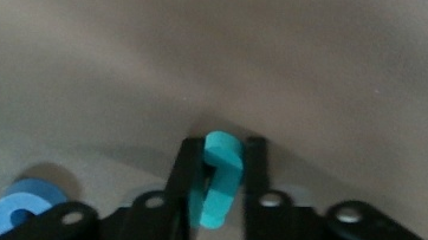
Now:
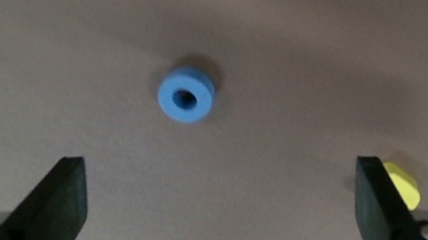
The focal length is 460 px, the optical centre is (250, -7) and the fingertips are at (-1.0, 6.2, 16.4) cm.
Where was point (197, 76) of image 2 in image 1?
[44, 193]
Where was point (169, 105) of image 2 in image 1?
[4, 227]
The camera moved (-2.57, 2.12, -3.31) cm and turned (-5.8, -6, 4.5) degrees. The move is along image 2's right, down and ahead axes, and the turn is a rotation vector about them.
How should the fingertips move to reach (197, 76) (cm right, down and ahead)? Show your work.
Match in image 1: (44, 193)
Lens distortion: small
With the camera's turn undone = (44, 193) rotated by (5.8, 6, -4.5) degrees = (119, 146)
Shift in x = 119 − 197 = -78 px
Pixels from centre = 119 − 250 = -131 px
Depth = (focal length × move right − pixels from centre × move ahead) ÷ shift = (460 × (-2.57) − (-131) × (-3.31)) ÷ (-78) = (-1182.2 − 433.61) ÷ (-78) = -1615.81 ÷ (-78) = 20.7 cm
Right of the camera = (x − centre x) × depth ÷ focal length = (197 − 250) × 20.7 ÷ 460 = -2.4 cm
Down from the camera = (y − centre y) × depth ÷ focal length = (76 − (-7)) × 20.7 ÷ 460 = 3.7 cm
From the fingertips = (right, down, depth) − fingertips = (-2.4, 3.7, 20.7) − (-1.0, 6.2, 16.4) = (-1.4, -2.5, 4.3) cm
Is that point where the fingertips would close? no
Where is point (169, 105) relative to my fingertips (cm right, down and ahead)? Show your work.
Match in image 1: (4, 227)
Lens distortion: small
With the camera's turn undone = (4, 227) rotated by (5.8, 6, -4.5) degrees = (87, 177)
Shift in x = 87 − 169 = -82 px
Pixels from centre = 87 − 250 = -163 px
Depth = (focal length × move right − pixels from centre × move ahead) ÷ shift = (460 × (-2.57) − (-163) × (-3.31)) ÷ (-82) = (-1182.2 − 539.53) ÷ (-82) = -1721.73 ÷ (-82) = 21.0 cm
Right of the camera = (x − centre x) × depth ÷ focal length = (169 − 250) × 21.0 ÷ 460 = -3.7 cm
Down from the camera = (y − centre y) × depth ÷ focal length = (105 − (-7)) × 21.0 ÷ 460 = 5.1 cm
From the fingertips = (right, down, depth) − fingertips = (-3.7, 5.1, 21.0) − (-1.0, 6.2, 16.4) = (-2.7, -1.1, 4.6) cm
Is that point where the fingertips would close? no
